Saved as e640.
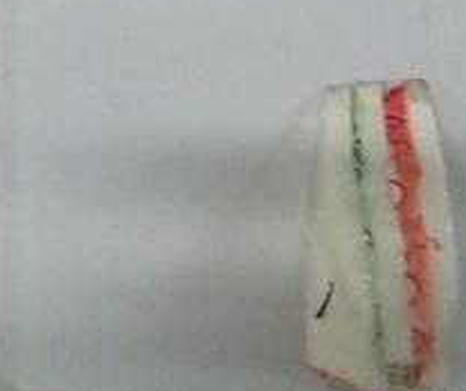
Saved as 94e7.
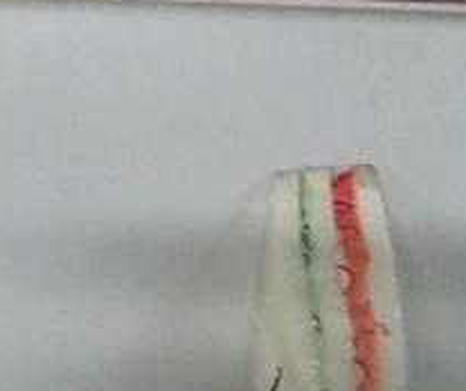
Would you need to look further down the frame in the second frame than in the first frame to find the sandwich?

Yes.

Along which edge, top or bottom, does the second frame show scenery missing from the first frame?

Top.

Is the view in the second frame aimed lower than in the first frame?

No.

